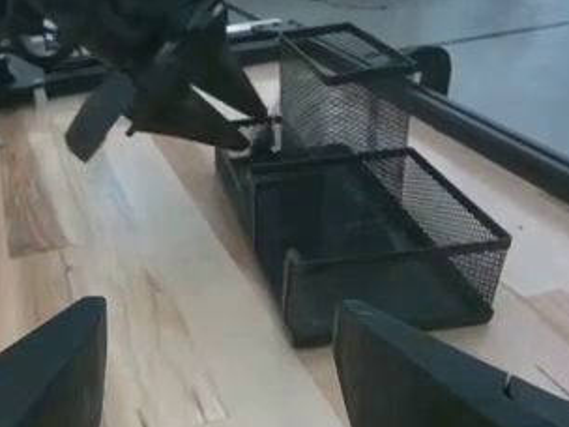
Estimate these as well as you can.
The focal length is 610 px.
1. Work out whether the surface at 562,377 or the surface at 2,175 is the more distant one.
the surface at 2,175
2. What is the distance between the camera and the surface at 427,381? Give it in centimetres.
8.0 centimetres
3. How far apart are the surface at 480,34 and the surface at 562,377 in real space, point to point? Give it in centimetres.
364.1 centimetres
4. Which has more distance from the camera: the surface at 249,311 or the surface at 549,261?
the surface at 549,261
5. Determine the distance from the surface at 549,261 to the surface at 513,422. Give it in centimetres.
33.9 centimetres
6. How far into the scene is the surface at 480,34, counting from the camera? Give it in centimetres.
365.6 centimetres
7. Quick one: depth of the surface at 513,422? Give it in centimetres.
6.9 centimetres
